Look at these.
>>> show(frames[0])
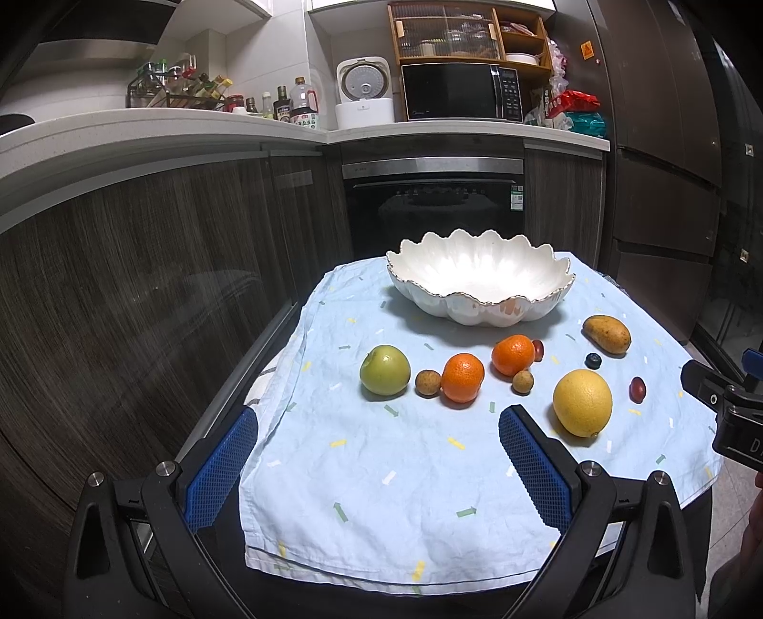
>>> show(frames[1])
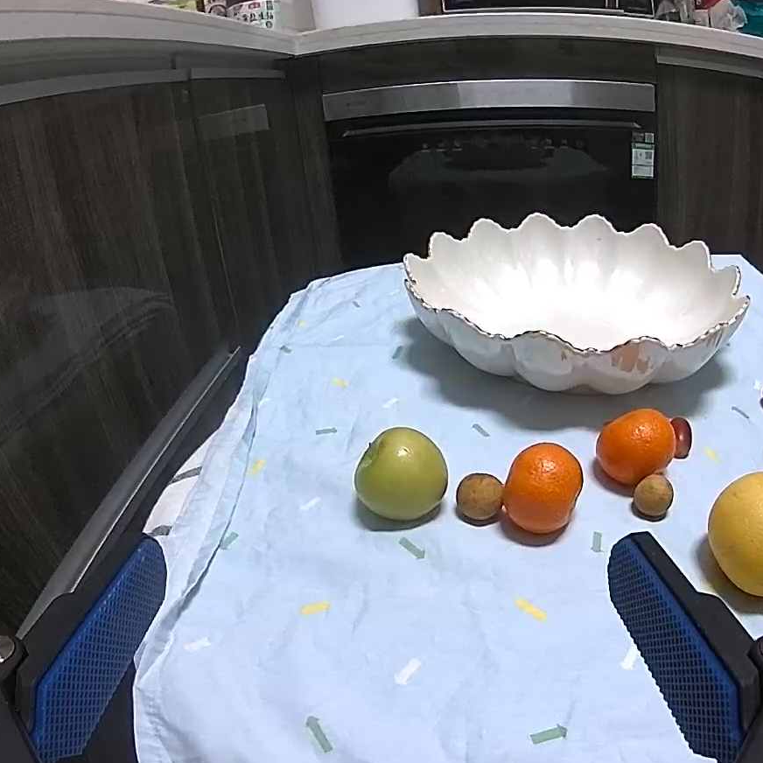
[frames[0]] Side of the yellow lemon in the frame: right.
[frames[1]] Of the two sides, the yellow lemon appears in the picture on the right.
